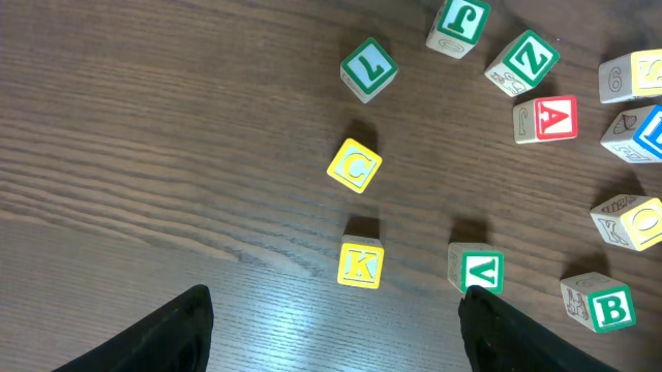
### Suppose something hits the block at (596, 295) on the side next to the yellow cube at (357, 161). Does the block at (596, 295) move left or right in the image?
right

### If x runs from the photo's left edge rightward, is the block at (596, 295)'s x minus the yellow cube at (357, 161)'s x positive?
yes

